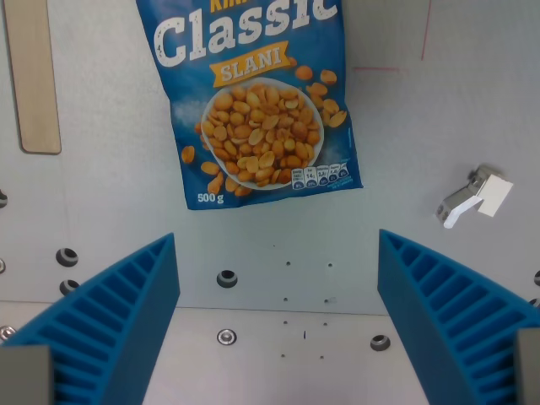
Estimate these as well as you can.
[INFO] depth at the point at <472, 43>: 0.46m.
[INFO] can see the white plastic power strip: No.
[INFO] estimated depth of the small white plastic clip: 0.51m.
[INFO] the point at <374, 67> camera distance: 0.47m.
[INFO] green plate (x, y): Not in frame.
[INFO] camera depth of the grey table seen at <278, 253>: 0.56m.
